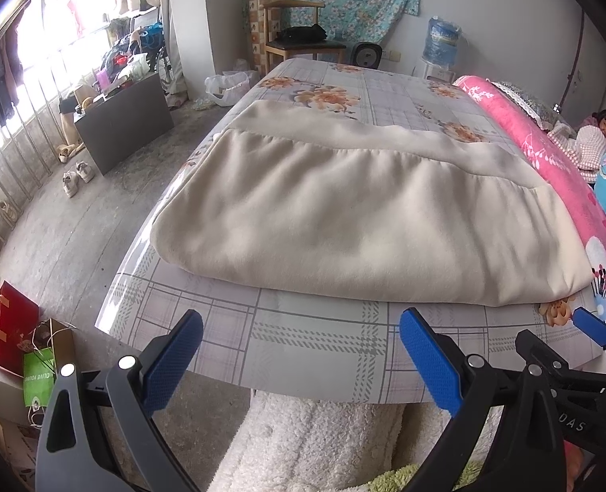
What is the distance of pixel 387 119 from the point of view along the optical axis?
35.7 centimetres

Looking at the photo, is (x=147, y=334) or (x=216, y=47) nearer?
(x=147, y=334)

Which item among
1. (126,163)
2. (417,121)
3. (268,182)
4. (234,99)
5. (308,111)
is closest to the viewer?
(268,182)

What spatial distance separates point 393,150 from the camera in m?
0.229

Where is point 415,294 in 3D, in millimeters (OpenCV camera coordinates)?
(85, 36, 167)

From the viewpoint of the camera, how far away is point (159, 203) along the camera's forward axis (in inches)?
9.81

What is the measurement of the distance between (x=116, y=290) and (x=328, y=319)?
0.197 metres

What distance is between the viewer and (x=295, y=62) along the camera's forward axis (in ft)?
1.835

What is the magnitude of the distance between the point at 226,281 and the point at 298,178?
11.2cm

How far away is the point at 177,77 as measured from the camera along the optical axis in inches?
52.19

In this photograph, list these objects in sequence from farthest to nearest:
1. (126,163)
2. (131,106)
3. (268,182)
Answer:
(126,163), (131,106), (268,182)

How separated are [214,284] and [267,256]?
0.172 feet

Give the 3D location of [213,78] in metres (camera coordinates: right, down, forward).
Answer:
(-0.587, -1.101, 1.247)

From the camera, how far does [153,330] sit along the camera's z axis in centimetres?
16.2

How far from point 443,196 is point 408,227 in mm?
54

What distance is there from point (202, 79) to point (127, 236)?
1.282 m

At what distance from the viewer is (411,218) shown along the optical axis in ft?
0.638

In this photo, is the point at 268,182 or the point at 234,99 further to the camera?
the point at 234,99

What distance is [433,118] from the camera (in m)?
0.382

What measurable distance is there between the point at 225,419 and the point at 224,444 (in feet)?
0.249

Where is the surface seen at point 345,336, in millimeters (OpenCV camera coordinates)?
(31, 67, 168)

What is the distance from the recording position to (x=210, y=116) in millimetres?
1313
